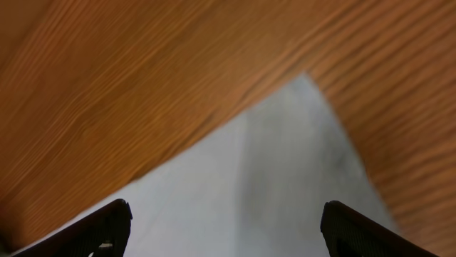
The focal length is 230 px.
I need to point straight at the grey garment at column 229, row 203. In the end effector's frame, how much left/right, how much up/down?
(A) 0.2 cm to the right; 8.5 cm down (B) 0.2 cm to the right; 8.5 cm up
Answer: (A)
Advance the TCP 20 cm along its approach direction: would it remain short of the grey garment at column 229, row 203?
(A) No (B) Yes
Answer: (A)
